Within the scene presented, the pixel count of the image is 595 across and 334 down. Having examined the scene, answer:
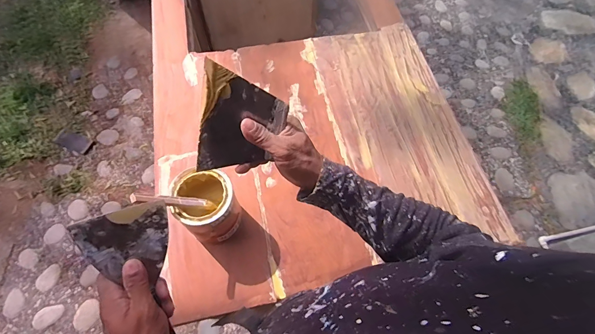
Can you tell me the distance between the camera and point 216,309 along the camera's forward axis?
58.7 cm

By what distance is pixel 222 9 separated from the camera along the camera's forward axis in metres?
1.752

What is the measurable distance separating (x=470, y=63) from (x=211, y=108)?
8.258 feet

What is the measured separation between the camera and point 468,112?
2184mm

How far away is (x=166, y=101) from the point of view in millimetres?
814

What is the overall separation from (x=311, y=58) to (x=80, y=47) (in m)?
2.117

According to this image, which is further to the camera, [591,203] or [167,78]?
[591,203]

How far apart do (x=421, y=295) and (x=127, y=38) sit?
2.581m

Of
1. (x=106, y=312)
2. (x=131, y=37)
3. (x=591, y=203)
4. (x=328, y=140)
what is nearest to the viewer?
(x=106, y=312)

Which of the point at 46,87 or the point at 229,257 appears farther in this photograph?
the point at 46,87

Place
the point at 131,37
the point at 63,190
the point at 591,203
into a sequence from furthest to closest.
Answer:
the point at 131,37
the point at 591,203
the point at 63,190

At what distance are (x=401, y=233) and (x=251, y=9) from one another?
1.753 meters

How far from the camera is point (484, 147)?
206.8 centimetres

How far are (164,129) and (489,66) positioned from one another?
2.467 m

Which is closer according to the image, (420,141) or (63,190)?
(420,141)

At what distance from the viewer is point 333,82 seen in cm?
84.9

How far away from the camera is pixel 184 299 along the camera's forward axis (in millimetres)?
595

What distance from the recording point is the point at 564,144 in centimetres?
217.2

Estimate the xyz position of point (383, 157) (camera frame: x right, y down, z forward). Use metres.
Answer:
(0.199, -0.022, 0.750)

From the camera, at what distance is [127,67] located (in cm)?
216.2

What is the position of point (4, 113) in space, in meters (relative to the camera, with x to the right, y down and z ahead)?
(-1.792, -0.329, 1.972)

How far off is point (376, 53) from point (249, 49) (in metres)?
0.359
